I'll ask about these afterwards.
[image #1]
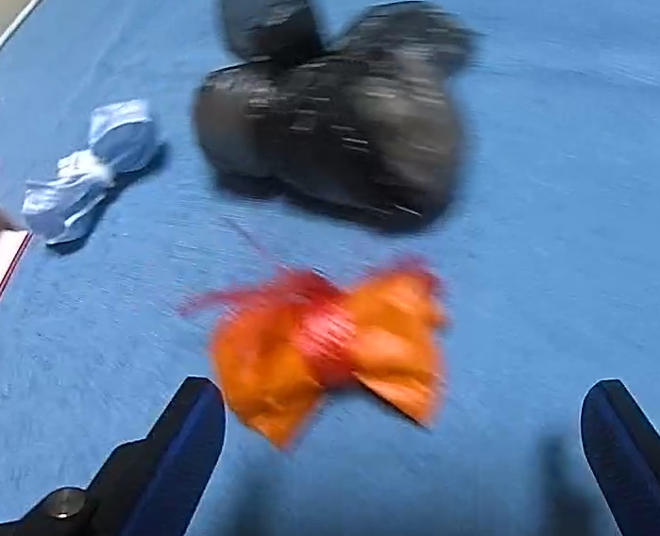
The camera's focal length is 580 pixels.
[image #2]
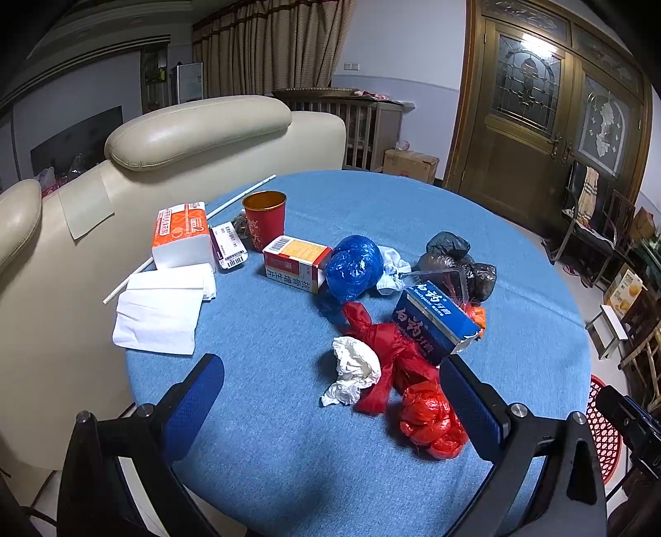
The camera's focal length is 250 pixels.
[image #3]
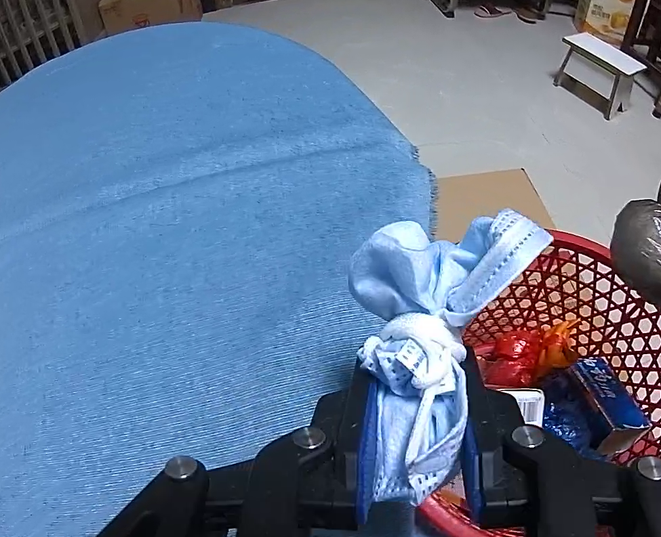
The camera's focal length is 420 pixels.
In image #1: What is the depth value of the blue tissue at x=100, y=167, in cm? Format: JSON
{"answer_cm": 25.8}
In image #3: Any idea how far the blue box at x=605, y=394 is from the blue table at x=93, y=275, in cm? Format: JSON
{"answer_cm": 38.4}
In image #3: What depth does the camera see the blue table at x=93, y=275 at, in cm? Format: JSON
{"answer_cm": 25.1}
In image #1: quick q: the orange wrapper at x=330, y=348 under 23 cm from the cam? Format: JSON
{"answer": true}
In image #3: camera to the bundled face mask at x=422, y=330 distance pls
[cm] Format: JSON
{"answer_cm": 10.2}
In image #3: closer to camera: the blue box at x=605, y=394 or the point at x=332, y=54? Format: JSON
{"answer": "blue box at x=605, y=394"}
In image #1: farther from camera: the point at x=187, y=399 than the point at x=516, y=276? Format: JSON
{"answer": false}
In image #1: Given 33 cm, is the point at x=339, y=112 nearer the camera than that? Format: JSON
{"answer": true}
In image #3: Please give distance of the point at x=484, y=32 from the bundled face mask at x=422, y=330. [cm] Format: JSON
{"answer_cm": 203.7}
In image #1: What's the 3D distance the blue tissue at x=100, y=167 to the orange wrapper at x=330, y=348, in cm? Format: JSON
{"answer_cm": 16.3}
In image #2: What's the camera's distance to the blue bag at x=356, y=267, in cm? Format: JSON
{"answer_cm": 29.1}
